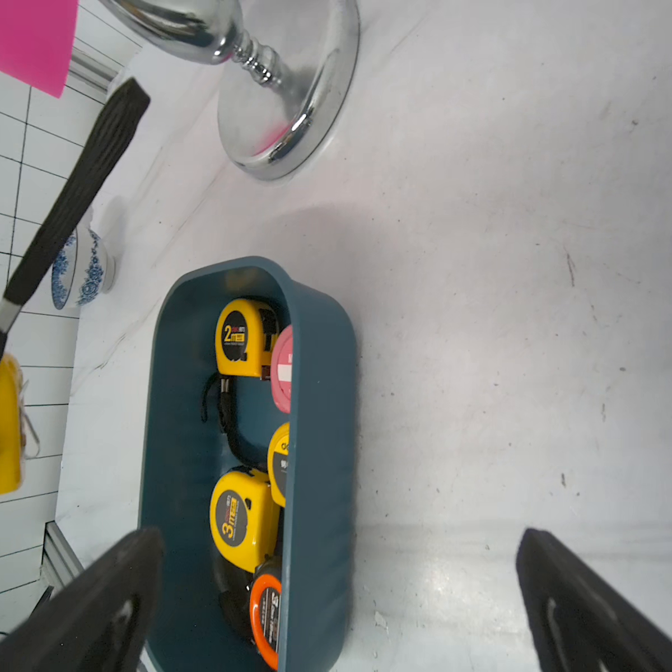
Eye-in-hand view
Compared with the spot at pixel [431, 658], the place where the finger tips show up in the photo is higher.
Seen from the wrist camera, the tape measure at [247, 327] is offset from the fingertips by 2.7 in to the left.
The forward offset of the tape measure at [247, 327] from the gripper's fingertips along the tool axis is 7.3 in.
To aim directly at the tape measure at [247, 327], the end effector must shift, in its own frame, down.
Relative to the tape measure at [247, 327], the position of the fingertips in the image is lower.
